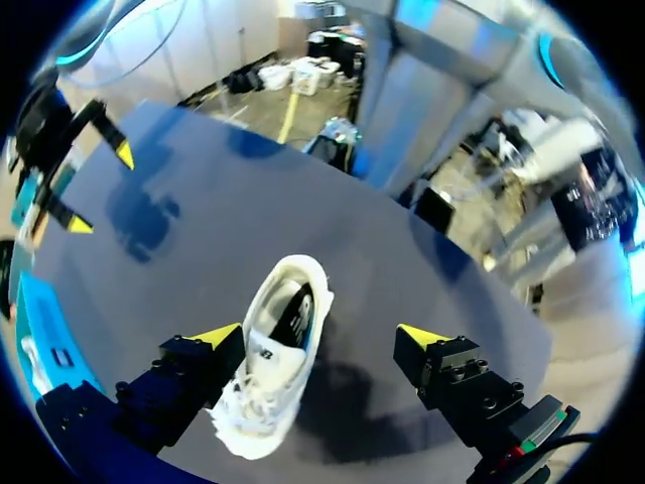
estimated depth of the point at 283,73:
62.8 inches
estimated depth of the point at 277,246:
12.5 inches
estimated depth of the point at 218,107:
58.6 inches
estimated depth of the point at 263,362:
7.1 inches
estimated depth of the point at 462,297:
12.7 inches
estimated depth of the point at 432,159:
23.4 inches
